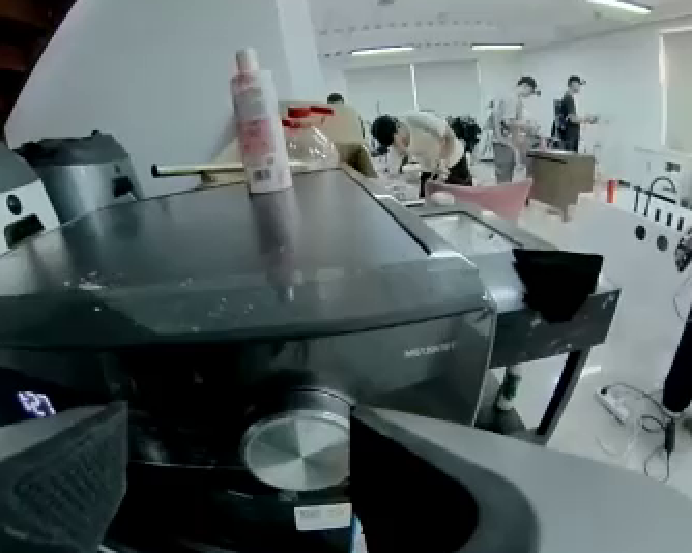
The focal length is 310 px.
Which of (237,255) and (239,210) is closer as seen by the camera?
(237,255)

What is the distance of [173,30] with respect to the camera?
107.8 centimetres

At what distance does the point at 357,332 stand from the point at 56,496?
128 mm

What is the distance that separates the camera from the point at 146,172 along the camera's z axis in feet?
4.44

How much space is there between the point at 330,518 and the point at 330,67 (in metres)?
6.90

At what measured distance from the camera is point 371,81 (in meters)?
5.93

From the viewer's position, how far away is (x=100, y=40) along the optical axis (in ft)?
3.18

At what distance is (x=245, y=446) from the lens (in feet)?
0.46

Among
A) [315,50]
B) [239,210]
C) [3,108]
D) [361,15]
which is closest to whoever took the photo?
[239,210]

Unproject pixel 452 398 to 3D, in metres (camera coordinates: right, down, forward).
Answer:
(0.061, 0.067, 0.177)

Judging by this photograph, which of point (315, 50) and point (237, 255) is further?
point (315, 50)

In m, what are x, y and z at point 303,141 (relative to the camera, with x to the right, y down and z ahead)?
(-0.102, -0.374, 0.829)

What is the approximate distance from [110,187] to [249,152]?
970 mm

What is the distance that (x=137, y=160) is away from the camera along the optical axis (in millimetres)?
1311

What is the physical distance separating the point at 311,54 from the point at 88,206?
1.73 meters

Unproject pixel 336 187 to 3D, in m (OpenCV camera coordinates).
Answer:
(-0.009, -0.124, 0.436)

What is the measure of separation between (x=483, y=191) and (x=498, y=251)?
2.968 feet

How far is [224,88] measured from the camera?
128.3 centimetres

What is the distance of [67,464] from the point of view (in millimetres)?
46

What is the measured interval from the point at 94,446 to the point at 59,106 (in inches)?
76.70

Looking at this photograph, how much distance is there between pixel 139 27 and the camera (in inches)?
39.91

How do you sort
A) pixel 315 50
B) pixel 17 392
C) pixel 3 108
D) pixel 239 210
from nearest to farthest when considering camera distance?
pixel 17 392
pixel 239 210
pixel 3 108
pixel 315 50

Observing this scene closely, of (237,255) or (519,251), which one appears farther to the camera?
(519,251)
